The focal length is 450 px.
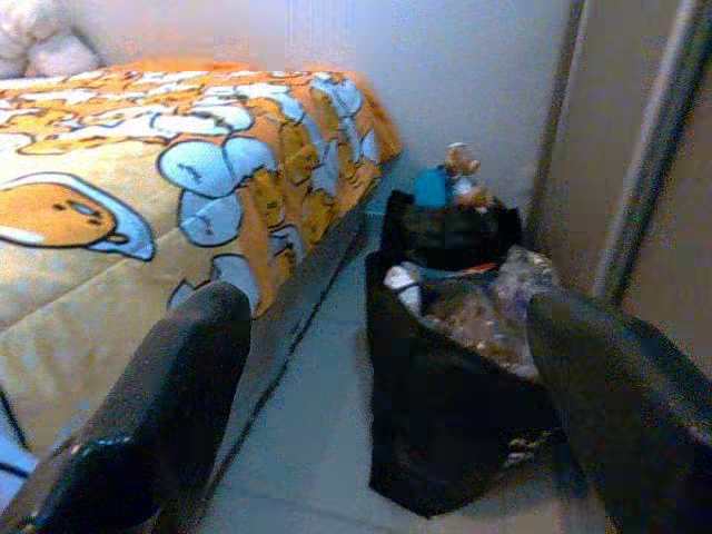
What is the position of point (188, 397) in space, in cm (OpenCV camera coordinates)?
(-2.5, 2.0, 6.6)

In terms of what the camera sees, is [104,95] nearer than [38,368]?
No

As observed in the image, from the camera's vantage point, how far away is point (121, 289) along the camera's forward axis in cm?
44.0

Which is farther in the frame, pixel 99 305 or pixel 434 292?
pixel 434 292

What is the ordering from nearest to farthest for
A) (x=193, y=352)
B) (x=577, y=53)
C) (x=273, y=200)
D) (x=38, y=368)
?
(x=193, y=352), (x=38, y=368), (x=273, y=200), (x=577, y=53)

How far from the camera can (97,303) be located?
0.419 metres

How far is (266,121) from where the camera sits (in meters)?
0.764

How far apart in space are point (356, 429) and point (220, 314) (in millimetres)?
827

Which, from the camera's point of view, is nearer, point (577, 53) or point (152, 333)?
point (152, 333)

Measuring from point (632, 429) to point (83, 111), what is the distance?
34.06 inches

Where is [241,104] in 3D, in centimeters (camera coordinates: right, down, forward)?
(-19.8, -27.4, 78.1)

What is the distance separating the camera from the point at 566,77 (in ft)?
3.560

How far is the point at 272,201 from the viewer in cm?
71.2

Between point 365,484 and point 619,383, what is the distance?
78.9 centimetres

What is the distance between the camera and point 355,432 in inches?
33.44

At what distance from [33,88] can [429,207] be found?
0.864 metres

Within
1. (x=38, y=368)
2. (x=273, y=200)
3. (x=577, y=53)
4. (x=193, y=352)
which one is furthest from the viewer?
(x=577, y=53)

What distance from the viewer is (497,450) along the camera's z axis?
655 mm

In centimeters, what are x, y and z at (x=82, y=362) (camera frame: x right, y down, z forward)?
(-24.5, 9.0, 40.2)

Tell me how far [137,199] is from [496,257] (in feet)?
2.223

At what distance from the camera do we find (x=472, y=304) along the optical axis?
0.746 meters

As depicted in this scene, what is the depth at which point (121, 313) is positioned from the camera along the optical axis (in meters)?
0.437

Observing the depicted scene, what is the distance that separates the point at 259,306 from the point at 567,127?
2.644 ft
